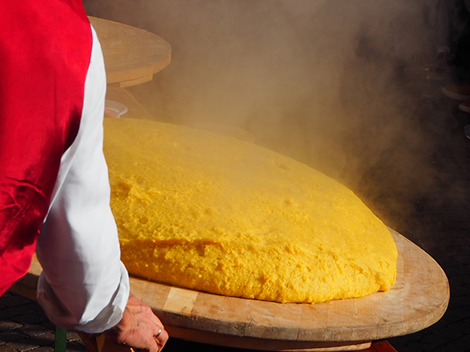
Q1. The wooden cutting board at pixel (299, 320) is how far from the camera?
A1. It's roughly 1667 millimeters from the lens.

